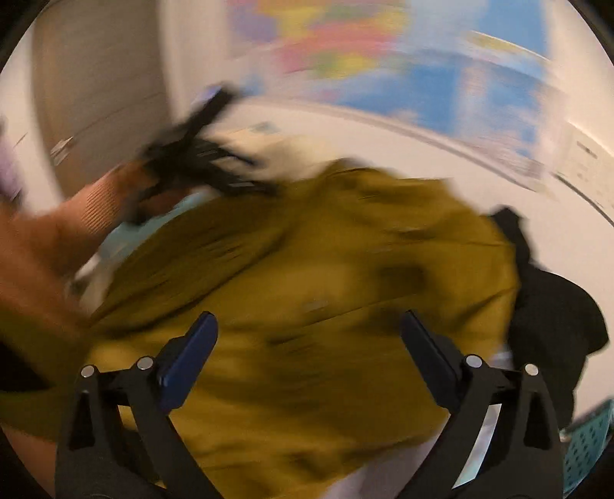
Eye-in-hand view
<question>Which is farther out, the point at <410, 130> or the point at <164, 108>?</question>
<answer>the point at <164, 108></answer>
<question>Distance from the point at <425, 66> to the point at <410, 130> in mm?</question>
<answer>152 mm</answer>
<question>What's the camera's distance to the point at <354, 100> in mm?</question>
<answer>479 mm</answer>
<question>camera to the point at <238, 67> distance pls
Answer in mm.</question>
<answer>703 mm</answer>
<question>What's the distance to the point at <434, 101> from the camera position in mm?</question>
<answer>326 mm</answer>
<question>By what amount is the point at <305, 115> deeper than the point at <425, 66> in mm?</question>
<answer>326 mm</answer>
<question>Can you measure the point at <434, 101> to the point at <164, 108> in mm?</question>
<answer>1502 mm</answer>
